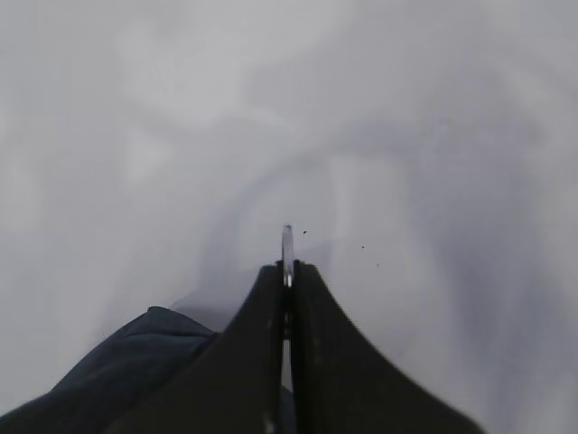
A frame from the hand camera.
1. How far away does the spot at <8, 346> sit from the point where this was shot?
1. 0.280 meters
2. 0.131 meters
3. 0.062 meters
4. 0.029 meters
1.
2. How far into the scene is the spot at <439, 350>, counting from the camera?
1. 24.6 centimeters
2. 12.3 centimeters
1.
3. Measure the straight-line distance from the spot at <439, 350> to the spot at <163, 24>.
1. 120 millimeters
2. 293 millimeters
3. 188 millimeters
2.
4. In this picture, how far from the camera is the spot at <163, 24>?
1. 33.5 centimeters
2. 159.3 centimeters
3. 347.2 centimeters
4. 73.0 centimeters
1.
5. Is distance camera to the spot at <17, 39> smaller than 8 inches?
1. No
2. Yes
1.
